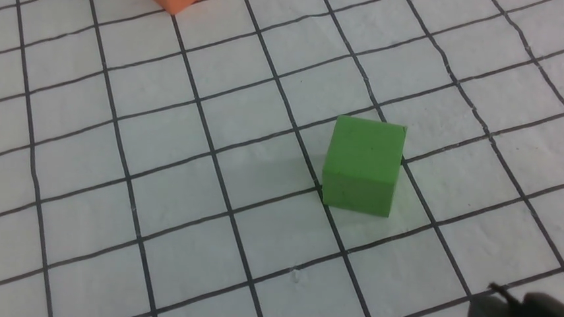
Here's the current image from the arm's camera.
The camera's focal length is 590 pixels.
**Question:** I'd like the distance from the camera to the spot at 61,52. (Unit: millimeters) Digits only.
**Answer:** 395

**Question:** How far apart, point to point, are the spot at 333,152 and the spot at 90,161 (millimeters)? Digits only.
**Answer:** 147

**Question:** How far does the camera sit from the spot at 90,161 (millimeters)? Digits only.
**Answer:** 346

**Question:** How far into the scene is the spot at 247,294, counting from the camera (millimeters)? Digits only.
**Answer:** 294

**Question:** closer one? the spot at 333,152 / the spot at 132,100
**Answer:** spot at 333,152

